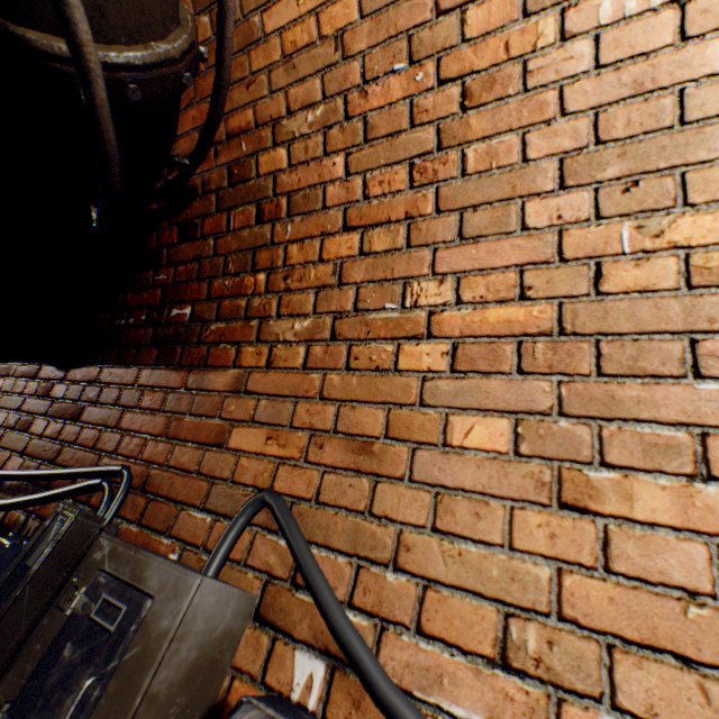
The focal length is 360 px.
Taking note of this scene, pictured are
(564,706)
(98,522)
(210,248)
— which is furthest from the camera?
(210,248)

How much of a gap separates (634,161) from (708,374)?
0.50 m

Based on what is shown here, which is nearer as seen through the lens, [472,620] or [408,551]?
[472,620]

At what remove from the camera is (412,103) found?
1079 mm

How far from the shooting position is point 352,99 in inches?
46.3

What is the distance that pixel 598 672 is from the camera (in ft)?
1.89

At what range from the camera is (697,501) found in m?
0.62

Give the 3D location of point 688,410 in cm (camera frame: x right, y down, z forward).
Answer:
(62, 10, 68)

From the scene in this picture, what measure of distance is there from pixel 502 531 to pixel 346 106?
1315mm

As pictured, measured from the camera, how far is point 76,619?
76 cm

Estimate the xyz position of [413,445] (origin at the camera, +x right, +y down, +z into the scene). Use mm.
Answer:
(135, 213, 890)

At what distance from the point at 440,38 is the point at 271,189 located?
0.71 meters

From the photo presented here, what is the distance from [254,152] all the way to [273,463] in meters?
1.17

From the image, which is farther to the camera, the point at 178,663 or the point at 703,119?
the point at 703,119

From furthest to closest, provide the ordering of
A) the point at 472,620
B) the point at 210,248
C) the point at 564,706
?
1. the point at 210,248
2. the point at 472,620
3. the point at 564,706

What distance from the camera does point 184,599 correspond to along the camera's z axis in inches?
28.1

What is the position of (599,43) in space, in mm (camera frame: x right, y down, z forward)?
(571, -753, 855)

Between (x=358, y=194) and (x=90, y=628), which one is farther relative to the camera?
(x=358, y=194)

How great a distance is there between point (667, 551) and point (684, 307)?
47 centimetres

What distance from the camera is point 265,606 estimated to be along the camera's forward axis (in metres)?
0.85

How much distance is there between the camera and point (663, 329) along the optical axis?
0.73 metres

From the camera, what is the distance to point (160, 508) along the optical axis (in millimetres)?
1149

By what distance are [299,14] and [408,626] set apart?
180cm
